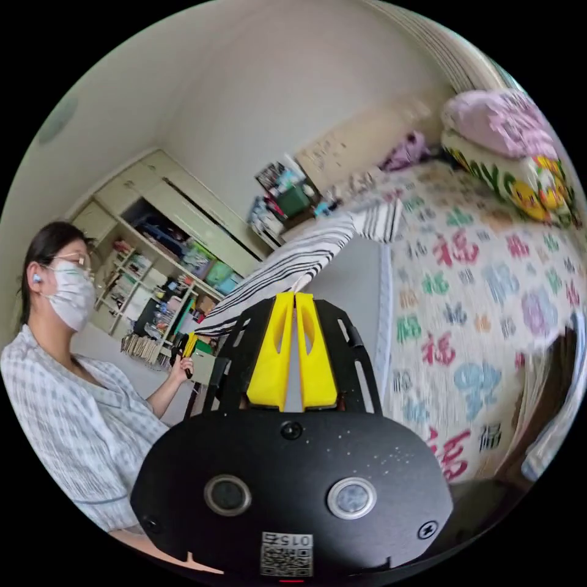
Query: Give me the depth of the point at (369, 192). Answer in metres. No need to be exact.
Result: 1.15 m
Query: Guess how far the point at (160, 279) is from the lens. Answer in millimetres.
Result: 2003 mm
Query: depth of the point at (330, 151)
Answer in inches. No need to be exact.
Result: 52 in
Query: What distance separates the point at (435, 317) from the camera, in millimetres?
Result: 436 mm
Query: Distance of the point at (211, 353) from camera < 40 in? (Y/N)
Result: N
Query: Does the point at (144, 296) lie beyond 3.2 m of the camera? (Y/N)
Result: N
